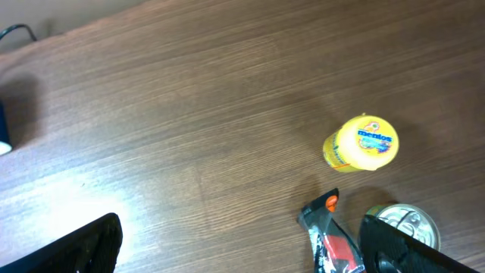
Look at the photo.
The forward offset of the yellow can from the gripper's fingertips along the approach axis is 0.15 m.
